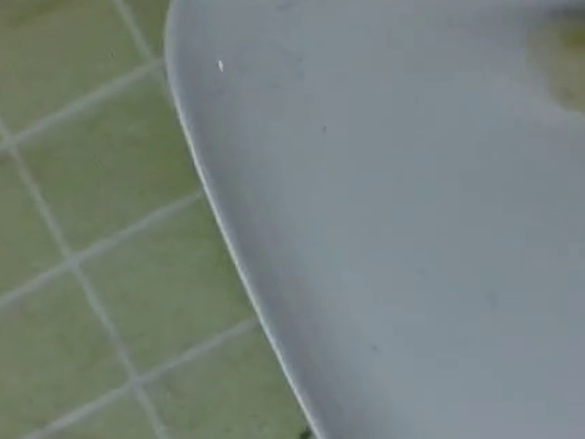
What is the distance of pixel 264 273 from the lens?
344 millimetres

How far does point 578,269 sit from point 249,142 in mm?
100

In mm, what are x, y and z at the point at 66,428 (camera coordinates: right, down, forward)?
(-65, 60, 355)

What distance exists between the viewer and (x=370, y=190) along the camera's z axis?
0.35 m

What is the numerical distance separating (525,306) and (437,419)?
4.1 centimetres

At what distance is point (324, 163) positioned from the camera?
0.35 meters

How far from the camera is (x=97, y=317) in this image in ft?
1.17

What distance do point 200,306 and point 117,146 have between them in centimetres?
5.2

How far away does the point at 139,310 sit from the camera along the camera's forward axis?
35.6 cm

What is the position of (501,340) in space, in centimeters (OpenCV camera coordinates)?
(5.9, 3.4, 35.5)

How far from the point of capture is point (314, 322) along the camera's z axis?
35.0 cm

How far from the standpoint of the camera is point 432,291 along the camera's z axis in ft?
1.16

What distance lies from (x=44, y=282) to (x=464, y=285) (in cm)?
12.1

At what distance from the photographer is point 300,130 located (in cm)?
35.4

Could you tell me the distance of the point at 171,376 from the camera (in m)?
0.35

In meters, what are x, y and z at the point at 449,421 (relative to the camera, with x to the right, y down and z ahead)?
(0.044, 0.057, 0.352)

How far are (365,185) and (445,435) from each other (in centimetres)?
7.4
